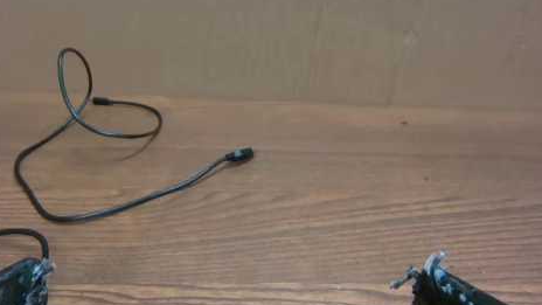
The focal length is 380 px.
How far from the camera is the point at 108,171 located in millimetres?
408

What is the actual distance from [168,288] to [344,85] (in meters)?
0.457

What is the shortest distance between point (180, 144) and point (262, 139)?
0.109 metres

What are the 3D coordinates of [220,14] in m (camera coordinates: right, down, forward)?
(-0.076, -0.205, 0.556)

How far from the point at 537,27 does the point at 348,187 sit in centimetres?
45.6

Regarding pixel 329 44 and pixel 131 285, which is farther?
pixel 329 44

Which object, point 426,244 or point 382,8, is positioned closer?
point 426,244

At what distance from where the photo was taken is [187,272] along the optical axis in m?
0.304

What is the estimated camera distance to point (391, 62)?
0.630 meters

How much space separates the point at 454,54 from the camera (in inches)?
25.15

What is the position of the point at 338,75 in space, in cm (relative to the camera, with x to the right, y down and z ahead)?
(10.8, -12.6, 62.9)

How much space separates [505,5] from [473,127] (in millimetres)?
194

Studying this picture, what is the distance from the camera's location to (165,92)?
602 millimetres

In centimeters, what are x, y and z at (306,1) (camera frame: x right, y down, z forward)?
(5.2, -22.3, 56.5)

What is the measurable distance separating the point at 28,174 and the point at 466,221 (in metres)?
0.465

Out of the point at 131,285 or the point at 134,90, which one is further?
the point at 134,90

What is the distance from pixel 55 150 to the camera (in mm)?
433

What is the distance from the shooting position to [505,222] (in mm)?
414

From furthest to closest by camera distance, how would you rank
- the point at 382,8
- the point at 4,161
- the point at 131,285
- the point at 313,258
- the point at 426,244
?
1. the point at 382,8
2. the point at 4,161
3. the point at 426,244
4. the point at 313,258
5. the point at 131,285

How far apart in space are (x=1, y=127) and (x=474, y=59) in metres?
0.717

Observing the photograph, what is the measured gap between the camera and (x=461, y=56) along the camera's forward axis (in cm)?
64.3

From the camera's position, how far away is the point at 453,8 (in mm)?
602

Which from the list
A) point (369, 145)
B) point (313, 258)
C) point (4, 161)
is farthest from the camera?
point (369, 145)
